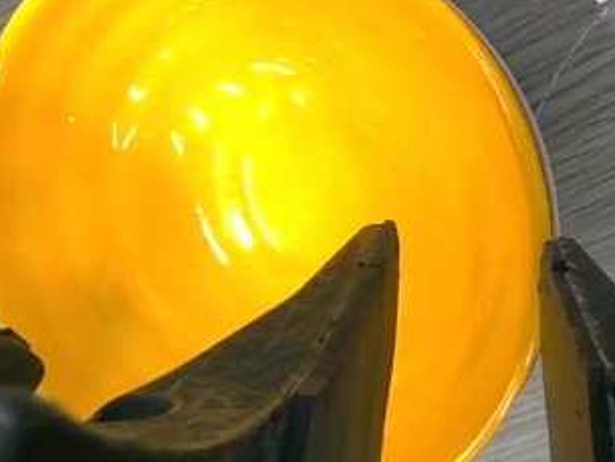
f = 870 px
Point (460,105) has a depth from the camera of 6.7 inches.
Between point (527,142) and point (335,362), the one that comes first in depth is point (335,362).
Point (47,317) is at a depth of 8.3 inches.
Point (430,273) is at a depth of 7.5 inches.
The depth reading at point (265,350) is 3.9 inches.
